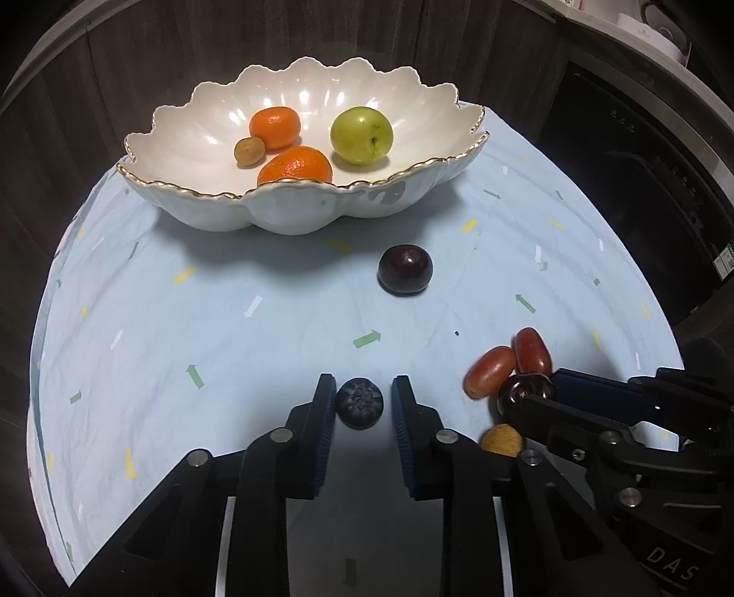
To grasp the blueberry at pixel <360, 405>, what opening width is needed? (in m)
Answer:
I'd estimate 0.021 m.
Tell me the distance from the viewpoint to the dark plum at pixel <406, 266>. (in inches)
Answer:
Roughly 5.5 in from the viewpoint.
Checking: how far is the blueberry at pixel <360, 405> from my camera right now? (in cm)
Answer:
Roughly 11.1 cm from the viewpoint.
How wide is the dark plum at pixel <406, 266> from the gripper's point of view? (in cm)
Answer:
Somewhere near 2.9 cm.
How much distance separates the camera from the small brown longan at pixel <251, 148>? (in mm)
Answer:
I'd say 184 mm.
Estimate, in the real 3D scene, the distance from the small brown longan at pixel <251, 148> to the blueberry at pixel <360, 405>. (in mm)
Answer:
approx 203 mm
